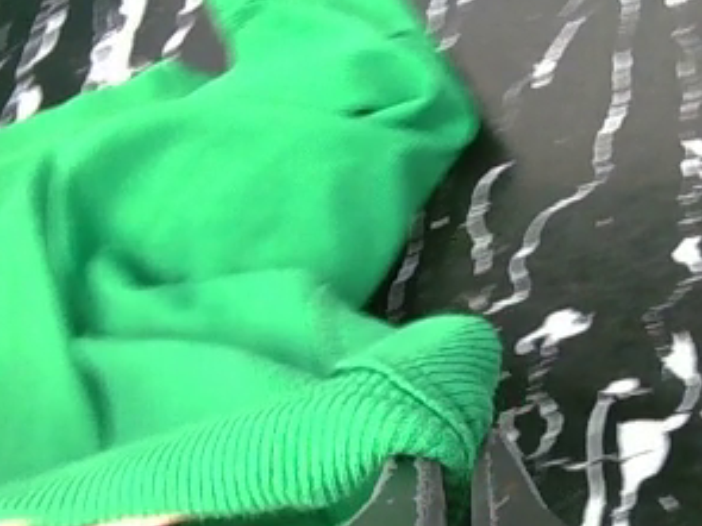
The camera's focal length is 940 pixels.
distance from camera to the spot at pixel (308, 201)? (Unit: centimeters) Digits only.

31.8

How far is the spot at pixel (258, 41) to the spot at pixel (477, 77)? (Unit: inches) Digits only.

3.2

